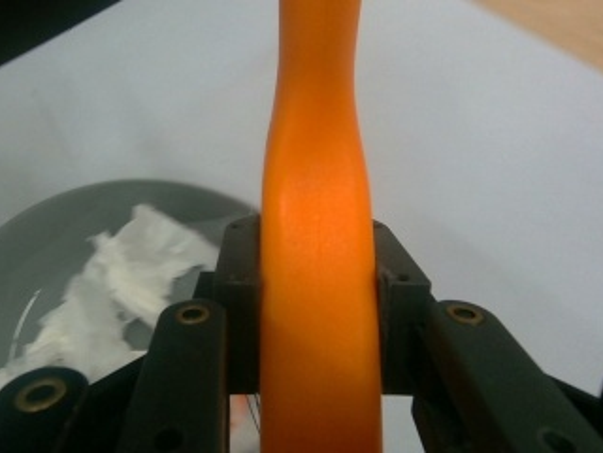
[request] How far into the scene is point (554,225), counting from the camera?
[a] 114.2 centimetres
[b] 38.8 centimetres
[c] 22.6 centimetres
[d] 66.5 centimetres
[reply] c
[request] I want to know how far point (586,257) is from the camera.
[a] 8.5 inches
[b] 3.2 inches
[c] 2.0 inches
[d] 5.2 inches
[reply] a
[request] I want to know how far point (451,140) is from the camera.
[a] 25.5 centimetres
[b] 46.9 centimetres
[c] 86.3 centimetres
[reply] a
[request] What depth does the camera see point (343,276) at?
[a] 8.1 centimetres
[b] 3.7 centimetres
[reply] a
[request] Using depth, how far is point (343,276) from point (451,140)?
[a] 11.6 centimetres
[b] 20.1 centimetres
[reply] b
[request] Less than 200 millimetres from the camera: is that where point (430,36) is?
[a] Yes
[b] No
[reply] b
